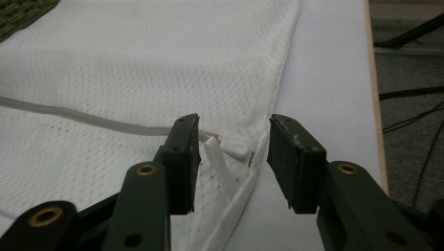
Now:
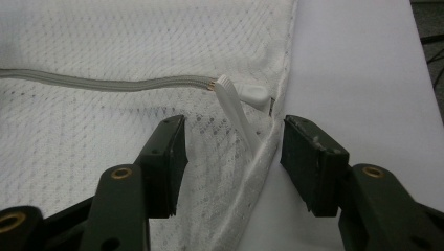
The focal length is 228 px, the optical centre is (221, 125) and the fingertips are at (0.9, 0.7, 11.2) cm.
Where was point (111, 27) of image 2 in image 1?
[134, 80]
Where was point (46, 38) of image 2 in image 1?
[83, 84]
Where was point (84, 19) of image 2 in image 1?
[114, 72]
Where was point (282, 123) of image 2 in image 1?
[258, 173]
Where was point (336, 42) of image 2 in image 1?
[310, 109]
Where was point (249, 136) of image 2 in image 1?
[229, 182]
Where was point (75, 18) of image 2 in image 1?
[107, 70]
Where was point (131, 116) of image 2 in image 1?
[141, 155]
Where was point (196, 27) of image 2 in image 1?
[201, 87]
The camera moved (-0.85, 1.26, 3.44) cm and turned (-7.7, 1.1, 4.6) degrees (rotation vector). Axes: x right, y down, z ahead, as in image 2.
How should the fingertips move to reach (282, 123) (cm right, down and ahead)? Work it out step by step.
In image 1: (258, 173)
Lens distortion: small
Without the rotation = (258, 173) rotated by (7.7, -1.1, -4.6) degrees = (255, 139)
Disparity in x = 255 - 282 = -27 px
Pixels from centre = 255 - 221 = 34 px
Depth = (focal length * move right - pixels from centre * move ahead) / disparity = (228 * (-0.85) - 34 * 3.44) / (-27) = (-193.8 - 116.96) / (-27) = -310.76 / (-27) = 11.5 cm
Right of the camera = (x - centre x) * depth / focal length = (282 - 221) * 11.5 / 228 = 3.1 cm
Down from the camera = (y - centre y) * depth / focal length = (123 - 125) * 11.5 / 228 = -0.1 cm
Offset = (right, down, depth) - fingertips = (3.1, -0.1, 11.5) - (0.9, 0.7, 11.2) = (2.2, -0.8, 0.3) cm
Would closing now pinch that exact spot? maybe
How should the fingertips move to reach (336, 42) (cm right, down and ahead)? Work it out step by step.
In image 1: (310, 109)
Lens distortion: small
Without the rotation = (310, 109) rotated by (7.7, -1.1, -4.6) degrees = (304, 71)
Disparity in x = 304 - 336 = -32 px
Pixels from centre = 304 - 221 = 83 px
Depth = (focal length * move right - pixels from centre * move ahead) / disparity = (228 * (-0.85) - 83 * 3.44) / (-32) = (-193.8 - 285.52) / (-32) = -479.32 / (-32) = 15.0 cm
Right of the camera = (x - centre x) * depth / focal length = (336 - 221) * 15.0 / 228 = 7.6 cm
Down from the camera = (y - centre y) * depth / focal length = (42 - 125) * 15.0 / 228 = -5.5 cm
Offset = (right, down, depth) - fingertips = (7.6, -5.5, 15.0) - (0.9, 0.7, 11.2) = (6.7, -6.2, 3.8) cm
Would closing now pinch that exact spot? no
